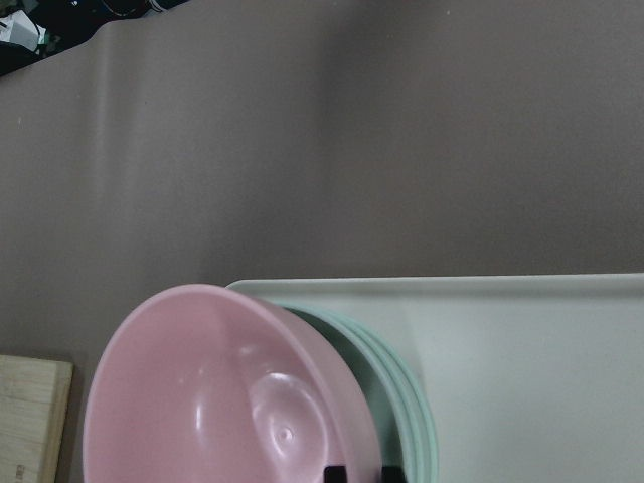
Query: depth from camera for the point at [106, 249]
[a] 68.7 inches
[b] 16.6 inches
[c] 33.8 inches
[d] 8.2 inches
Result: [b] 16.6 inches
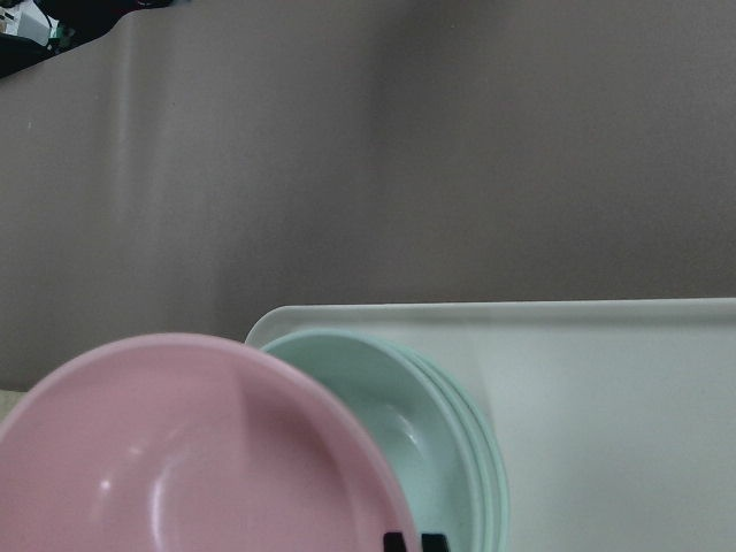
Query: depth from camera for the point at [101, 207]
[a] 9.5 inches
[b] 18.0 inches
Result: [b] 18.0 inches
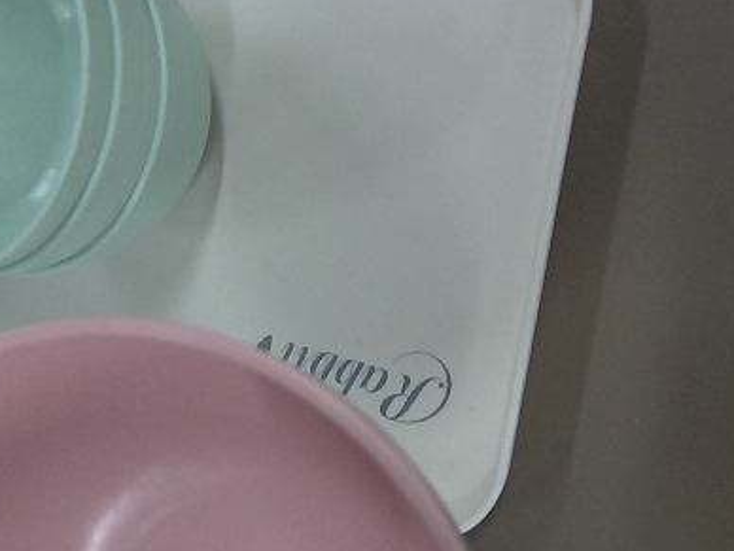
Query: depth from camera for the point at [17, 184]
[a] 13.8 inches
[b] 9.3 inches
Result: [a] 13.8 inches
